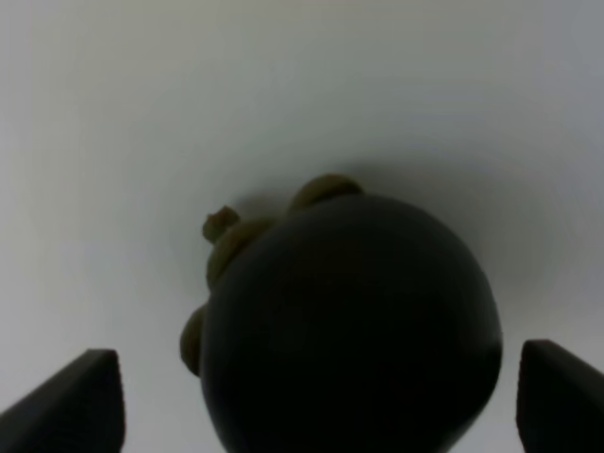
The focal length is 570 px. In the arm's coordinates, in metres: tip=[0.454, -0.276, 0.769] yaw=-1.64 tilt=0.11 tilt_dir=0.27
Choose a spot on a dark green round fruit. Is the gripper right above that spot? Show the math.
Dark green round fruit: at (349, 322)
Where the gripper would land: (324, 376)
Offset right in the image ≈ 0.005 m
Offset up in the image ≈ 0.016 m
Image right, in the arm's axes = (cos(yaw), sin(yaw)) = (cos(-1.64), sin(-1.64)) = (-0.069, -0.998)
Image up, in the arm's axes = (-sin(yaw), cos(yaw)) = (0.998, -0.069)
Move = offset right * image right + offset up * image up = 0.005 * (-0.069, -0.998) + 0.016 * (0.998, -0.069) = (0.016, -0.006) m
New position = tip + move = (0.454, -0.276) + (0.016, -0.006) = (0.470, -0.282) m
Distance to move = sqrt(0.016^2 + (-0.006)^2) = 0.017 m
Lined up (within 0.02 m)? 0.017 < 0.02, so yes
